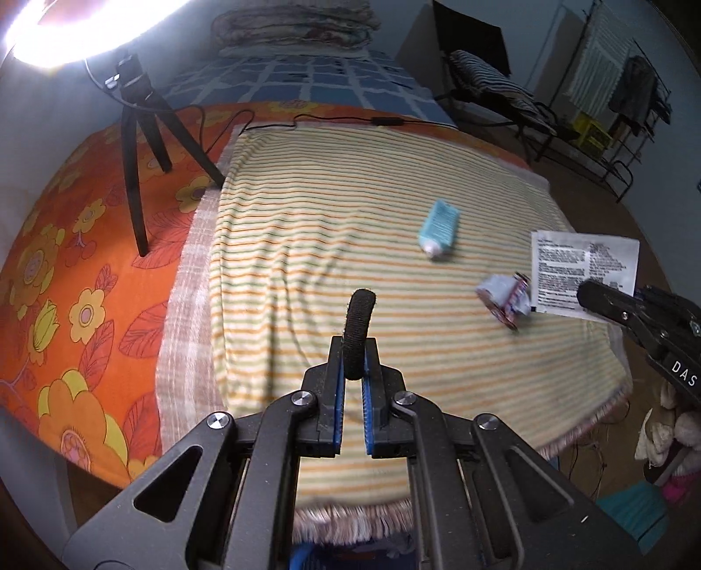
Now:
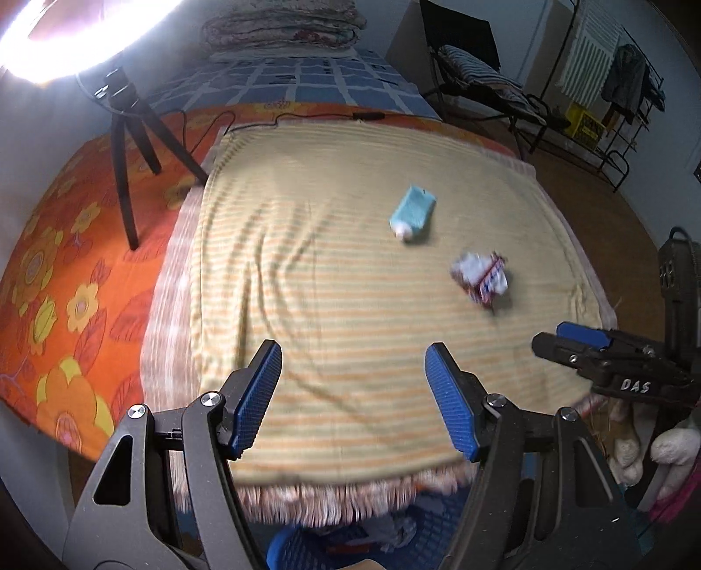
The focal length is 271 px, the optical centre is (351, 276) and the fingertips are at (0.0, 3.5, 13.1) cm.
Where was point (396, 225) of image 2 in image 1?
[424, 241]
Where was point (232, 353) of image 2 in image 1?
[262, 376]
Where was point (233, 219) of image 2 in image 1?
[254, 228]
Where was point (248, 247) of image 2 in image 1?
[273, 260]
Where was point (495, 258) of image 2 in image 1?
[519, 278]
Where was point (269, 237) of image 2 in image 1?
[295, 250]
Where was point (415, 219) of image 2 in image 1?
[442, 234]
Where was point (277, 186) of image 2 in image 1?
[300, 193]
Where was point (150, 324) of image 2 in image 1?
[165, 340]
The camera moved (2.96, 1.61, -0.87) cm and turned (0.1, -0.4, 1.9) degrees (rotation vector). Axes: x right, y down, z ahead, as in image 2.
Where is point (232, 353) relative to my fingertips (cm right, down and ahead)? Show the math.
Same point in image 1: (262, 376)
Lens distortion: too large to triangulate
Depth by eye ≈ 18.7 cm
Right of the camera ≈ -9.1 cm
Down from the camera ≈ 5.8 cm
From the fingertips = (right, down, depth) - fingertips = (-9.1, 5.8, 18.7) - (0.0, 3.5, 13.1) = (-9.1, 2.3, 5.6) cm
Is that point where the fingertips would close? no
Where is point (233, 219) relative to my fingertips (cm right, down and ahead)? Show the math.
Same point in image 1: (254, 228)
Lens distortion: too large to triangulate
Depth by eye ≈ 26.9 cm
Right of the camera ≈ -12.8 cm
Down from the camera ≈ -6.2 cm
From the fingertips = (right, down, depth) - fingertips = (-12.8, -6.2, 26.9) - (0.0, 3.5, 13.1) = (-12.8, -9.7, 13.8) cm
Is that point where the fingertips would close? no
